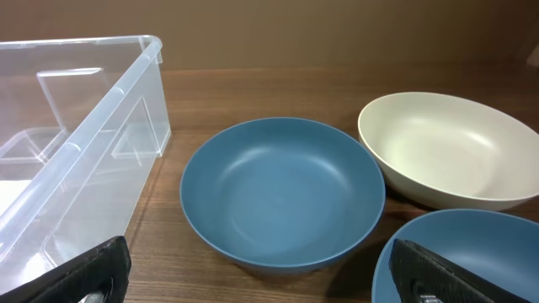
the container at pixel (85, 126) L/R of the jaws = left
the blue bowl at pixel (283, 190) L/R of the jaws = right
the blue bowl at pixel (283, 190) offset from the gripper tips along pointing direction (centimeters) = 19.5
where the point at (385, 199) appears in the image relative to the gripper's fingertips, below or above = above
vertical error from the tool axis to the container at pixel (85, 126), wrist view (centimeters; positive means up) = 0.4
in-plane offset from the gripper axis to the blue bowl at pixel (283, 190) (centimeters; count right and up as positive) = (1.7, -10.1)
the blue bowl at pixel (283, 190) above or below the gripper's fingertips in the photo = above
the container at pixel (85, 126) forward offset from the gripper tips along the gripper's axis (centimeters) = 11.7
